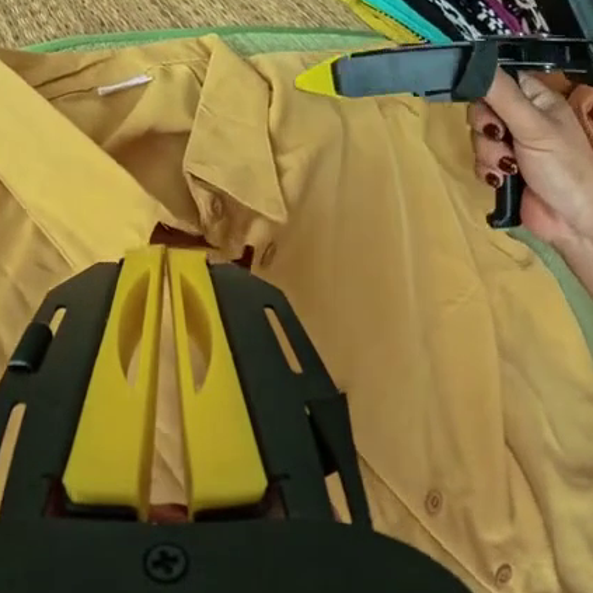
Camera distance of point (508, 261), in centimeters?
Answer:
42.9 centimeters
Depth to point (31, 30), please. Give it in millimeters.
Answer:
255 millimeters
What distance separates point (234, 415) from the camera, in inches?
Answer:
3.0 inches
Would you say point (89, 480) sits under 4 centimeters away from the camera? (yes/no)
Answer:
no
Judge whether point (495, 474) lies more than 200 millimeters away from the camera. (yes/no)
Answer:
yes
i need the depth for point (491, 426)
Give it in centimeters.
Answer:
32.2 centimeters
